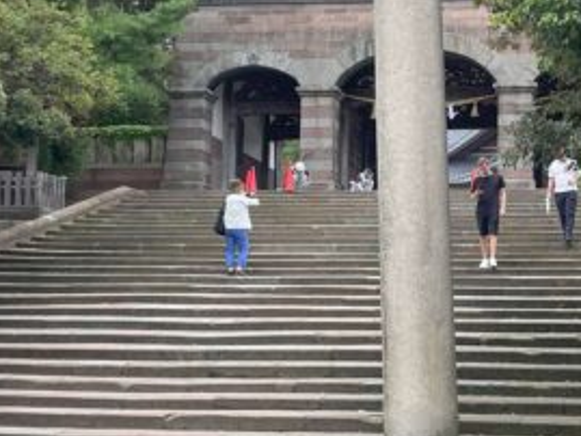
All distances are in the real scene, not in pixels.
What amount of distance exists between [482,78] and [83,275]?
14929mm

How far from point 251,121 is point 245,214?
16965 mm

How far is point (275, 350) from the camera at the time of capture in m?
14.9

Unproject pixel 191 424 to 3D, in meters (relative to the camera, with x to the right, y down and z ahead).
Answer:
(-1.02, 2.14, 13.24)

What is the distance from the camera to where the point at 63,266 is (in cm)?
1976

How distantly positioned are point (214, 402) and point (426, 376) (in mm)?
3778

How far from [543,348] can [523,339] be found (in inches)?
17.6

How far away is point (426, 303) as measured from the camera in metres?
10.4

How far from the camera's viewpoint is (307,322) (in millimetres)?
15891

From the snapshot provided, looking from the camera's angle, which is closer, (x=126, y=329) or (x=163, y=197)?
(x=126, y=329)

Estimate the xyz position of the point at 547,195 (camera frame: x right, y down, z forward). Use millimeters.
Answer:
(4866, -425, 23284)

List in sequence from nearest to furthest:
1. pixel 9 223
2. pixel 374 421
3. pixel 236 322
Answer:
pixel 374 421 → pixel 236 322 → pixel 9 223

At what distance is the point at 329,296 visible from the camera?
17.0 meters

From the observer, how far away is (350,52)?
29294 mm

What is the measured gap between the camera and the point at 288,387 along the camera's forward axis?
13.9 metres

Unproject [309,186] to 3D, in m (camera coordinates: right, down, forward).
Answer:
(0.46, -0.72, 28.41)

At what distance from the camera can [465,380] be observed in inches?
542

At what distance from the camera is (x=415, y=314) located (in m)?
10.4

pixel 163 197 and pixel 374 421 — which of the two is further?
pixel 163 197

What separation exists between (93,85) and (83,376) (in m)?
8.51

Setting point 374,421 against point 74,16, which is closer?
point 374,421

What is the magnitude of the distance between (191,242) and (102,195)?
4357 mm

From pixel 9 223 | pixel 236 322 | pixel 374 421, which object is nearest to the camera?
pixel 374 421
